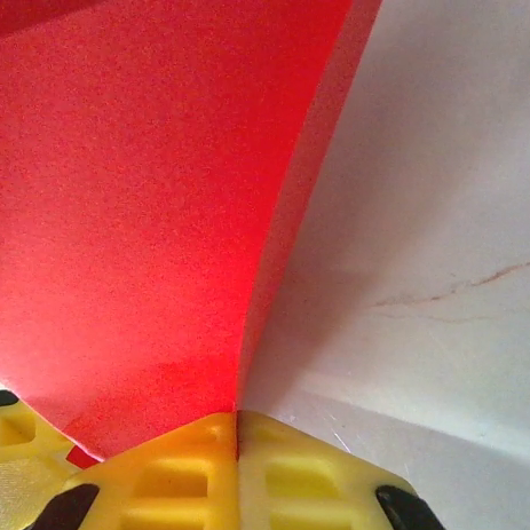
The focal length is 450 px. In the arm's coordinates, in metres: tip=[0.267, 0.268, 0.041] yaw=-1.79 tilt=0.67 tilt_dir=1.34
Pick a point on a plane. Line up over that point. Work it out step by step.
Plane: pixel (131, 218)
Going straight down, the gripper lands at: (307, 368)
Error right in the picture: about -0.021 m
Error up in the picture: about 0.044 m
Picture right, in the arm's axes = (cos(yaw), sin(yaw)) = (cos(-1.79), sin(-1.79)) = (-0.217, -0.976)
Picture up, in the arm's axes = (-sin(yaw), cos(yaw)) = (0.976, -0.217)
Move = error right * picture right + error up * picture up = -0.021 * (-0.217, -0.976) + 0.044 * (0.976, -0.217) = (0.048, 0.011) m
New position = tip + move = (0.267, 0.268) + (0.048, 0.011) = (0.315, 0.279) m
Length of the move = sqrt(0.048^2 + 0.011^2) = 0.049 m
Lined up before moving (within 0.02 m)? 0.049 >= 0.02, so no
